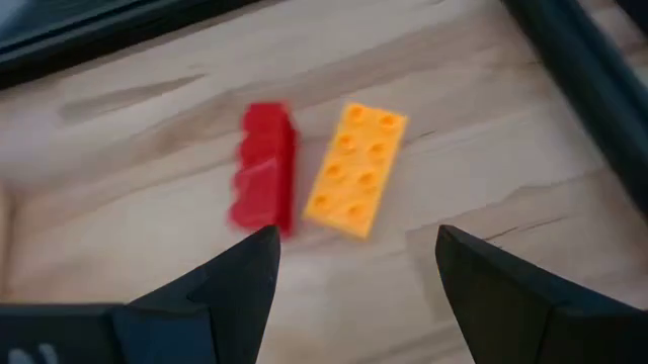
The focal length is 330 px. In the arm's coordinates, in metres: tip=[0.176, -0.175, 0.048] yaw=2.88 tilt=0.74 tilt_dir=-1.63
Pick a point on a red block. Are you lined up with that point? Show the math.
Red block: pixel (261, 207)
Spot straight below the gripper: (371, 265)
Gap right in the picture ≈ -0.050 m
Gap up in the picture ≈ 0.025 m
Picture right, in the arm's axes = (cos(yaw), sin(yaw)) = (cos(2.88), sin(2.88)) = (-0.966, 0.259)
Picture up, in the arm's axes = (-sin(yaw), cos(yaw)) = (-0.259, -0.966)
Move = gap right · picture right + gap up · picture up = -0.050 · (-0.966, 0.259) + 0.025 · (-0.259, -0.966) = (0.042, -0.037) m
Target = tip + move = (0.176, -0.175) + (0.042, -0.037) = (0.218, -0.212) m
Length of the move = √(0.042² + (-0.037)²) = 0.056 m
Lined up (within 0.02 m)? 0.056 ≥ 0.02, so no
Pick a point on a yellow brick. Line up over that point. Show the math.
Yellow brick: pixel (342, 205)
Spot straight below the gripper: (371, 265)
Gap right in the picture ≈ -0.011 m
Gap up in the picture ≈ 0.026 m
Picture right, in the arm's axes = (cos(yaw), sin(yaw)) = (cos(2.88), sin(2.88)) = (-0.966, 0.259)
Picture up, in the arm's axes = (-sin(yaw), cos(yaw)) = (-0.259, -0.966)
Move = gap right · picture right + gap up · picture up = -0.011 · (-0.966, 0.259) + 0.026 · (-0.259, -0.966) = (0.004, -0.028) m
Target = tip + move = (0.176, -0.175) + (0.004, -0.028) = (0.180, -0.203) m
Length of the move = √(0.004² + (-0.028)²) = 0.028 m
Lined up before the move (within 0.02 m)? 0.028 ≥ 0.02, so no
